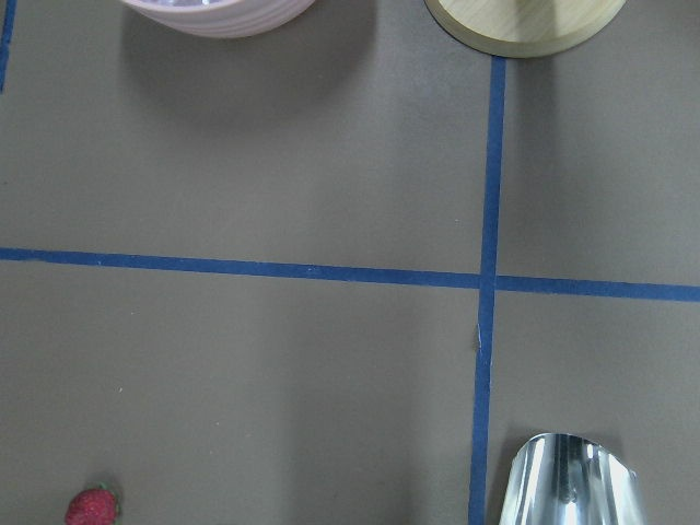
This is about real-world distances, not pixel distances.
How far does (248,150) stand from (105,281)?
0.148 meters

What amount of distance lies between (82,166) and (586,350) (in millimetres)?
393

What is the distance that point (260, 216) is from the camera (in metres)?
0.371

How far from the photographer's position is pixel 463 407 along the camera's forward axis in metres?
0.336

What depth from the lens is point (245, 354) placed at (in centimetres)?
36.3

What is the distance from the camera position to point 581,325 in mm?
330

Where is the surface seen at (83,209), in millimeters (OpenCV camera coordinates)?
(-208, -40, 393)

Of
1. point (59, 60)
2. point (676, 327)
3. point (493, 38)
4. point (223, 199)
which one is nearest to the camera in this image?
point (676, 327)

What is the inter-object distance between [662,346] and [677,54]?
0.195 m

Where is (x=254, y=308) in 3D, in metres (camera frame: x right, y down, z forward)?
(-0.070, 0.035, 0.365)

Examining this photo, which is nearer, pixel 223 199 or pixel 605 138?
pixel 605 138

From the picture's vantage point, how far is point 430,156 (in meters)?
0.356

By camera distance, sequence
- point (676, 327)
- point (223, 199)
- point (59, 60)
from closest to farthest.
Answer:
point (676, 327) → point (223, 199) → point (59, 60)

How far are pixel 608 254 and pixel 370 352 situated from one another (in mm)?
171

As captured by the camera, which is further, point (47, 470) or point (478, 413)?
point (47, 470)

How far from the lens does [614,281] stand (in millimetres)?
330

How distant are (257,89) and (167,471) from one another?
0.945ft

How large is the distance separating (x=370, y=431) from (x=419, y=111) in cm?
22.6

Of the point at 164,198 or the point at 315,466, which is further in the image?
the point at 164,198

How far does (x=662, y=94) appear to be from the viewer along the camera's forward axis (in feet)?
1.103

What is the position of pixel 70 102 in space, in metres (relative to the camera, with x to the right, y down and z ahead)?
(-0.225, -0.127, 0.404)

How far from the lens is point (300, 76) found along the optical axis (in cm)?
37.7

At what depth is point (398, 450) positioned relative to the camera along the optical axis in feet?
1.115
